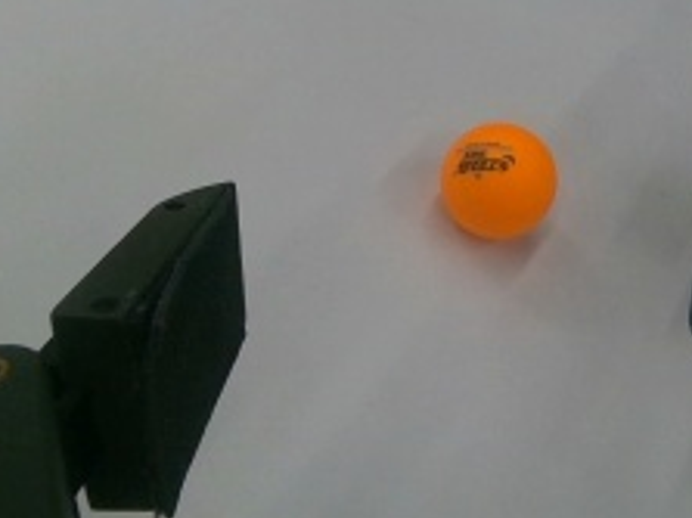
Q: Checking: how far is the point at [175, 277] from my camera right now?
A: 76 millimeters
Q: Depth order question: does the point at [513, 317] come after the point at [305, 451] going away from the camera? Write 1 for yes and 0 for no.
A: 1
Q: Which of the point at [271, 420] or the point at [460, 125] is the shorter distance from the camera?
A: the point at [271, 420]
Q: What's the depth of the point at [333, 342] in this frame?
A: 210 millimeters
Q: What is the distance between the camera and the point at [557, 500]?
A: 195 millimeters
